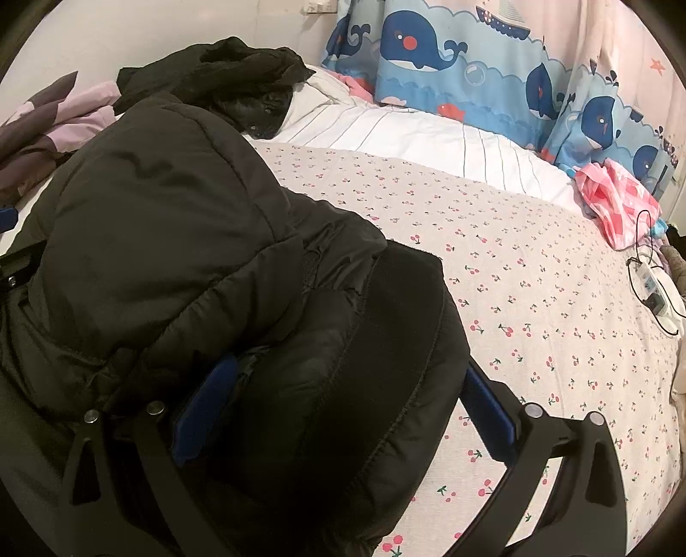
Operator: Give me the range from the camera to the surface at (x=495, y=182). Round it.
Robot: 51 cm
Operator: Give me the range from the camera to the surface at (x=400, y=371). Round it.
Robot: 10 cm
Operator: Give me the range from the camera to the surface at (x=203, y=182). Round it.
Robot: 8 cm
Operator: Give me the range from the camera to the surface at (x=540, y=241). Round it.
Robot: 35 cm
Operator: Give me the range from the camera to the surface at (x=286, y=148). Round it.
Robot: 52 cm
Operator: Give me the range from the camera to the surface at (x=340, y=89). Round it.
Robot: 71 cm
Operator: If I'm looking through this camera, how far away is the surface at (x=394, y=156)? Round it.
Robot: 52 cm
